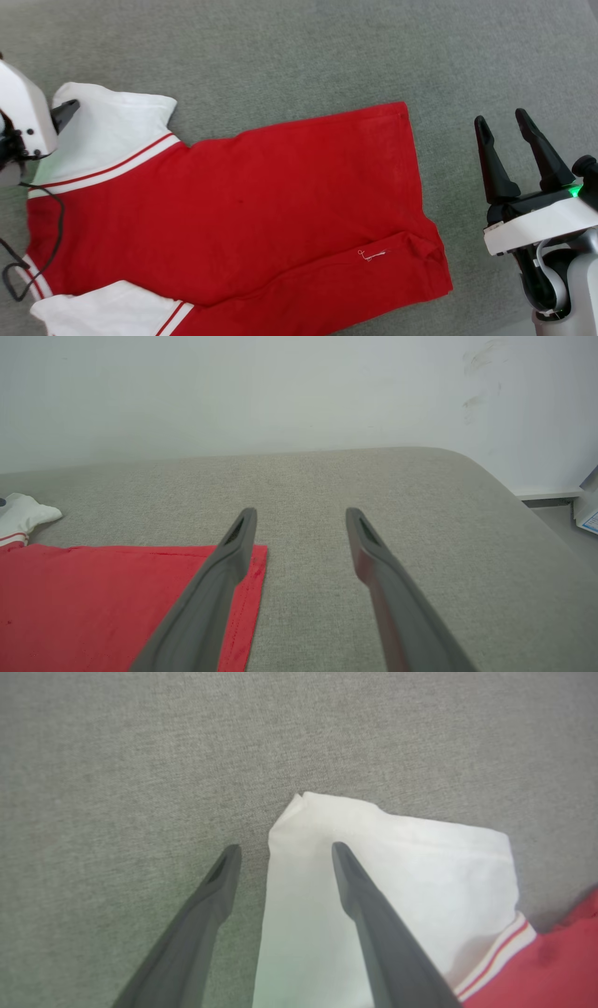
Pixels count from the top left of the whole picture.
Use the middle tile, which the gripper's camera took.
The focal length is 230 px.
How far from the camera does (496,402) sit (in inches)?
19.66

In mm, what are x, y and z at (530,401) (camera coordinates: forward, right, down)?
(496, 529, -227)

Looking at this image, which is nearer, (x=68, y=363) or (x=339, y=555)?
(x=339, y=555)

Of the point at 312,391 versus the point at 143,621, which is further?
the point at 312,391

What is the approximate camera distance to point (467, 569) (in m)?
0.213

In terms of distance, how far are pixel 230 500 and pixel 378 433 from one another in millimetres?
412

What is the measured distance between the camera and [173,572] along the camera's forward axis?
0.214 m

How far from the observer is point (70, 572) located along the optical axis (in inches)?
8.61

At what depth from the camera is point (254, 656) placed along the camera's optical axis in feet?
0.544

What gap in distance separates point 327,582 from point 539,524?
0.868 feet

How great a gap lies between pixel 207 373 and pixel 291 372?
0.558 feet

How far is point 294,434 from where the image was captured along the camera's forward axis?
0.545 meters

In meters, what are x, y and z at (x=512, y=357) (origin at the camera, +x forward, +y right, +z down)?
(0.440, 0.434, -0.292)

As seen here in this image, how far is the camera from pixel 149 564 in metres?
0.221

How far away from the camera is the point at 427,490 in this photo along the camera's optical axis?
30.1cm

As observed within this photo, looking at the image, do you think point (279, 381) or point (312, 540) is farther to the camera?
point (279, 381)

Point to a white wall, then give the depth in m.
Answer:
[280, 393], 0.485 m

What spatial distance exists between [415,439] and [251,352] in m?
0.418
